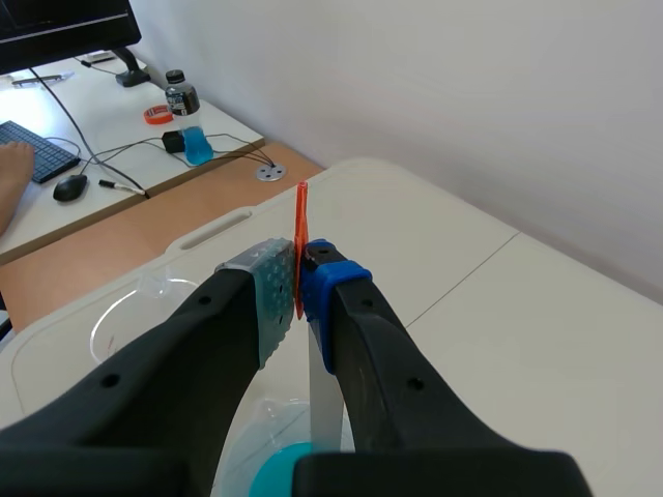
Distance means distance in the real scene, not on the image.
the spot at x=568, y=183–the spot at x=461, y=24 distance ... 264 mm
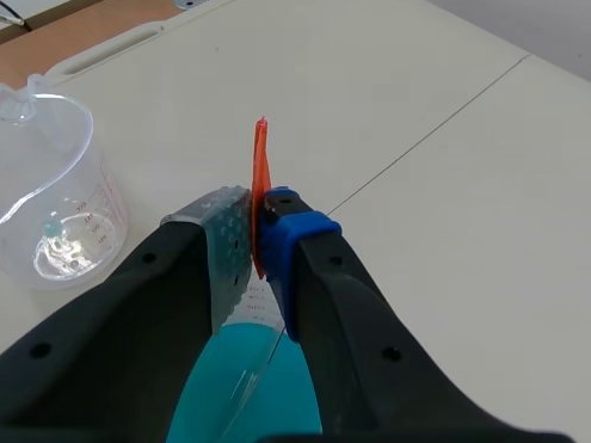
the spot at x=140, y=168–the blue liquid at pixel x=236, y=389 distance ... 186 mm
